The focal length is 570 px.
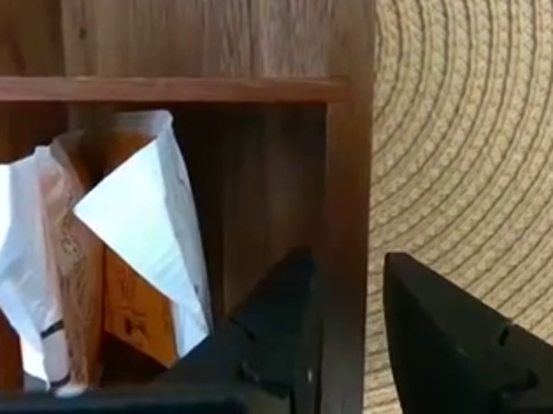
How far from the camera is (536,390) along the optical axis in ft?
0.192

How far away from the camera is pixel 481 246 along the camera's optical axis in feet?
0.483

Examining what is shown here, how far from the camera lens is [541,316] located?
0.493 ft

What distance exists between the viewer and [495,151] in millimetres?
142

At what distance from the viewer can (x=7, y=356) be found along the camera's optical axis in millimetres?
104

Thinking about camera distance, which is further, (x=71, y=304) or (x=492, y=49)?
(x=492, y=49)

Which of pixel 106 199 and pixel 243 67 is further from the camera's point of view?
pixel 243 67

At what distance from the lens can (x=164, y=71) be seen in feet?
0.426

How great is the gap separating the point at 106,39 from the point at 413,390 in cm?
9.8

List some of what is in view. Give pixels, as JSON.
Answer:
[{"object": "wooden box", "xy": [162, 65]}]

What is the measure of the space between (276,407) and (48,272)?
0.058 metres

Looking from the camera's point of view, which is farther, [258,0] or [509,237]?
[509,237]

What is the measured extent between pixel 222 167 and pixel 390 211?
4.6 cm

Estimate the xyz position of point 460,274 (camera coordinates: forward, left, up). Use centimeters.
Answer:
(14.9, -4.9, -1.8)

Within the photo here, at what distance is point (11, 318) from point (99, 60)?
6.2 cm

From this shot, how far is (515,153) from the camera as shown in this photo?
14.2 cm

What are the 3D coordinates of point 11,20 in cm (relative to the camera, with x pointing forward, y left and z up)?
(10.9, 5.0, 3.6)

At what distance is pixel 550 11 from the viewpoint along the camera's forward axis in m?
0.134
